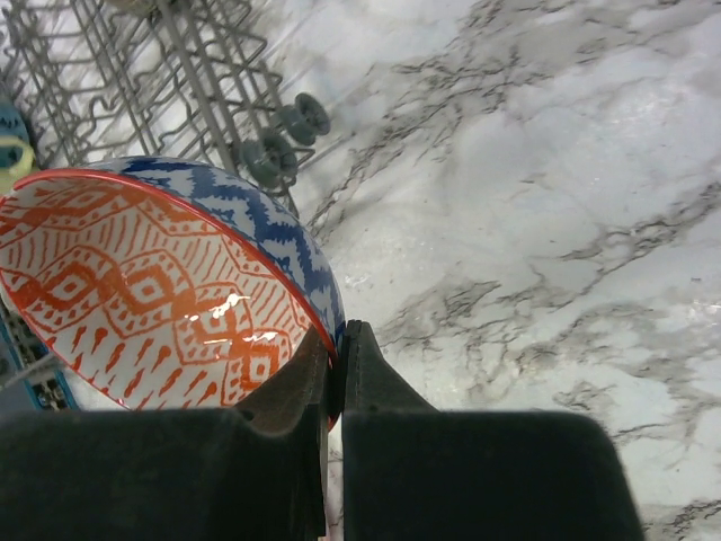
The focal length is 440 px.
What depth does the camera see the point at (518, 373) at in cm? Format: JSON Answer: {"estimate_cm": 28.4}
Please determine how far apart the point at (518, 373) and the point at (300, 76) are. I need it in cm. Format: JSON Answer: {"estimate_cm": 25.7}
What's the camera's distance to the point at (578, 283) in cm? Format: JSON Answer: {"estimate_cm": 25.8}
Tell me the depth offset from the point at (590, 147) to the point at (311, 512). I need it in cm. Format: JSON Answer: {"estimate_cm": -17.3}
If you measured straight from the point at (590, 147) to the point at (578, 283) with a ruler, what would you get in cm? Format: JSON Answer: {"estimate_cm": 7.7}
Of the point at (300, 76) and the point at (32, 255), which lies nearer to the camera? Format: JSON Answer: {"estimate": "point at (32, 255)"}
